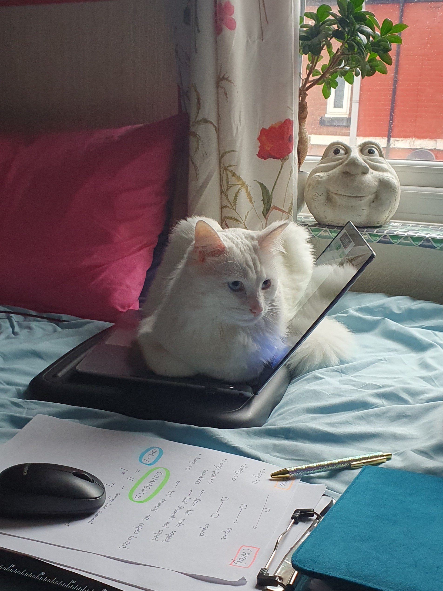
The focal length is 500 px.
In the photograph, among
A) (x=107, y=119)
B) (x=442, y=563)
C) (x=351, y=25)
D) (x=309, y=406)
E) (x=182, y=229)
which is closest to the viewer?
(x=442, y=563)

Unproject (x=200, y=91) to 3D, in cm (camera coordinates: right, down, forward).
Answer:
(-5, -50, 123)

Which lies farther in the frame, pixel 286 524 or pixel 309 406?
pixel 309 406

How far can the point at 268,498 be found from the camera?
22.2 inches

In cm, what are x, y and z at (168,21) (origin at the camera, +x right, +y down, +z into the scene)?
(-14, -75, 137)

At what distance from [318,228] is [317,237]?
2 cm

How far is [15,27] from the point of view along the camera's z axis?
4.93ft

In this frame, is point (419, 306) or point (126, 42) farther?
point (126, 42)

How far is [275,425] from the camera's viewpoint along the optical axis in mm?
735

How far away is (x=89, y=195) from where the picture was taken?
3.78 feet

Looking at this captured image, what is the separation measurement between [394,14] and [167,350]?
4.50 feet

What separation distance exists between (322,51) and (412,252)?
73cm

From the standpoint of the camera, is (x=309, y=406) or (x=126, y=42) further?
(x=126, y=42)

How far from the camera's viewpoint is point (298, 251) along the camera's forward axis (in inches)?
40.4

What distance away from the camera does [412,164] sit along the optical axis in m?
1.61

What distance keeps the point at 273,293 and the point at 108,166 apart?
59cm

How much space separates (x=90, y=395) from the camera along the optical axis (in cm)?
77

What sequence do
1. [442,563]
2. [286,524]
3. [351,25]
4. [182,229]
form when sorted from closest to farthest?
[442,563]
[286,524]
[182,229]
[351,25]

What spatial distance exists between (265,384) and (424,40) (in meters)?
1.34

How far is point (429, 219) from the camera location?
154 centimetres

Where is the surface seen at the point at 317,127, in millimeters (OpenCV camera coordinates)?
(332, -582, 1741)

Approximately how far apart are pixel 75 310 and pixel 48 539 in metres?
0.68

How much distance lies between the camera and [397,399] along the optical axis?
79 centimetres
